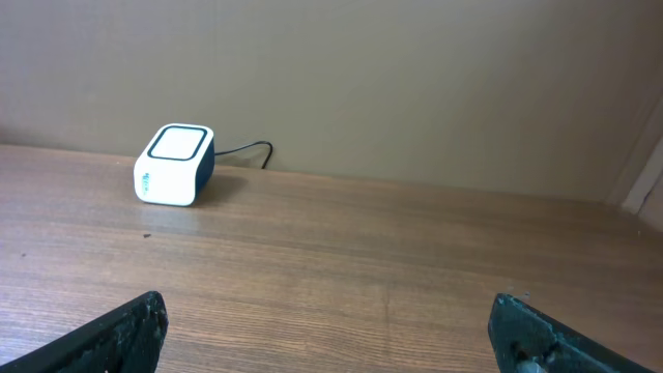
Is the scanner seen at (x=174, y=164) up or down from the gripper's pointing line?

Down.

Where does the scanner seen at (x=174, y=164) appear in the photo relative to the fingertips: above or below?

Above.

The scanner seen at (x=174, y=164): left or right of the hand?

Left.

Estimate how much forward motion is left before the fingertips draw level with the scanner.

Approx. 370 millimeters.

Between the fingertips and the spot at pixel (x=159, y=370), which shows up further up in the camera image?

The fingertips.

